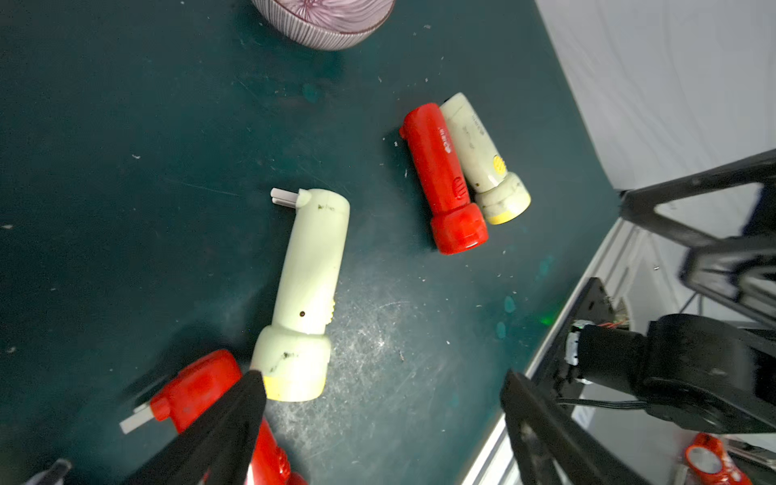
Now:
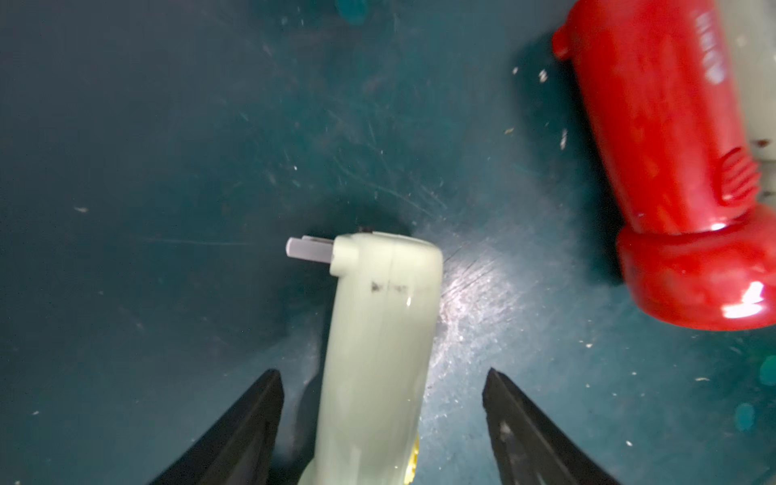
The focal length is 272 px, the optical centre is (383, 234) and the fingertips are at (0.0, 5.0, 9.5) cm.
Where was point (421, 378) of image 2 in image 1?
[340, 257]
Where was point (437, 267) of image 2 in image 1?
[348, 207]
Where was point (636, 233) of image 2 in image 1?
[434, 214]
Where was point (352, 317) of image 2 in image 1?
[307, 221]
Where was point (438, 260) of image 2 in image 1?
[348, 205]
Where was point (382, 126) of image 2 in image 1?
[321, 150]
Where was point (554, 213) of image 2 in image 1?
[404, 207]
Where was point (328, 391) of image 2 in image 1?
[290, 261]
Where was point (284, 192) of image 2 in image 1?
[265, 171]
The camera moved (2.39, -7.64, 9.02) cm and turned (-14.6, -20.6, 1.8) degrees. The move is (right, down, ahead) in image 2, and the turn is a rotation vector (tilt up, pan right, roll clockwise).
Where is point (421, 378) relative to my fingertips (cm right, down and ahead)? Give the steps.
Match in image 1: (340, 257)
Lens distortion: small
With the camera's turn undone = (340, 257) rotated by (14.6, 20.6, -1.8) degrees = (439, 186)
Parallax in y = 186 - 378 = -192 px
Pixels from centre = 186 - 234 = -48 px
Depth = (focal length * move down - pixels from centre * move ahead) / parallax = (272 * (-7.64) - (-48) * 9.02) / (-192) = (-2078.08 - (-432.96)) / (-192) = -1645.12 / (-192) = 8.6 cm
Right of the camera ≈ 1.2 cm
Down from the camera ≈ 4.3 cm
Offset = (right, down, depth) - fingertips = (1.2, 4.3, 8.6) - (0.0, 5.0, 9.5) = (1.2, -0.7, -0.9) cm
Is that point where the fingertips would close? maybe
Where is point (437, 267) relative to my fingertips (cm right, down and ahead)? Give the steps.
Match in image 1: (348, 207)
Lens distortion: small
With the camera's turn undone = (348, 207) rotated by (14.6, 20.6, -1.8) degrees = (446, 131)
Parallax in y = 131 - 267 = -136 px
Pixels from centre = 131 - 234 = -103 px
Depth = (focal length * move down - pixels from centre * move ahead) / parallax = (272 * (-7.64) - (-103) * 9.02) / (-136) = (-2078.08 - (-929.06)) / (-136) = -1149.02 / (-136) = 8.4 cm
Right of the camera = (x - centre x) * depth / focal length = (437 - 383) * 8.4 / 272 = 1.7 cm
Down from the camera = (y - centre y) * depth / focal length = (267 - 234) * 8.4 / 272 = 1.0 cm
Offset = (right, down, depth) - fingertips = (1.7, 1.0, 8.4) - (0.0, 5.0, 9.5) = (1.7, -4.0, -1.1) cm
Is that point where the fingertips would close? no
